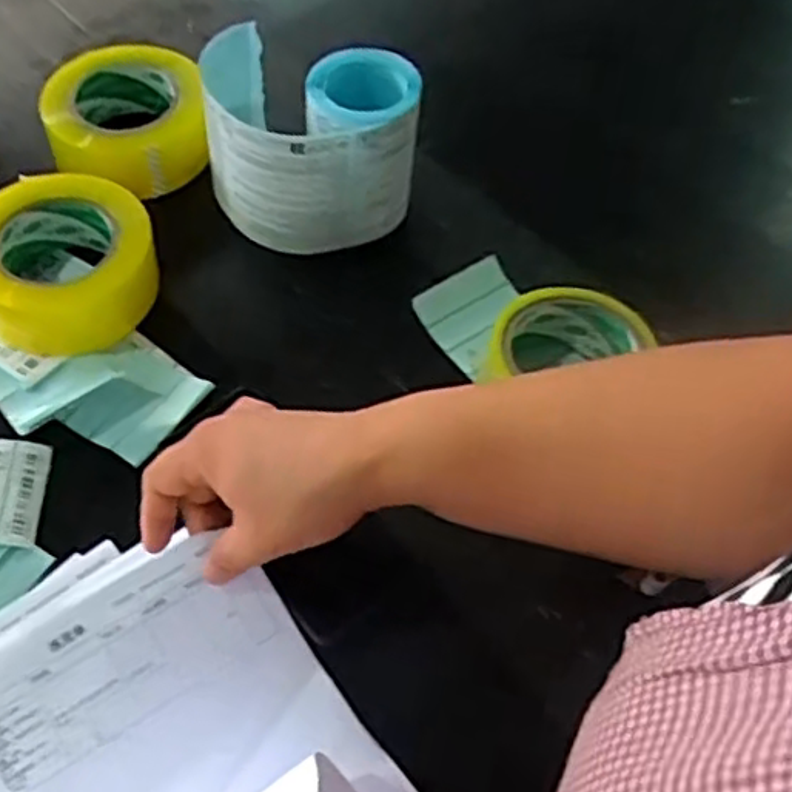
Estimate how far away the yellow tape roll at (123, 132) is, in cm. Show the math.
Endpoints: (40, 120), (205, 120)
Actual size ≈ 12.8 cm
Size in the image = 205 − 40 = 165 px
Focal length ≈ 900 px
Distance = focal length × actual size / size in the image = 900 × 12.8 / 165 = 69.8 cm
